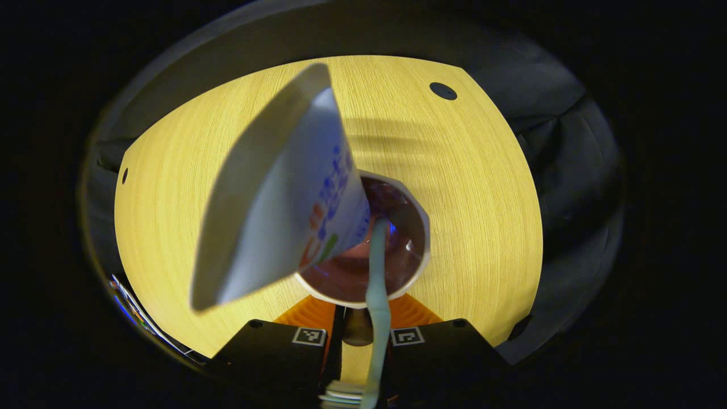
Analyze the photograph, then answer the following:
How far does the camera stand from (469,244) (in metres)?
0.244

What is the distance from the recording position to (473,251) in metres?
0.243

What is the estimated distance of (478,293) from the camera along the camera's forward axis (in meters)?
0.233

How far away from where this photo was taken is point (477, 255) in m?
0.243
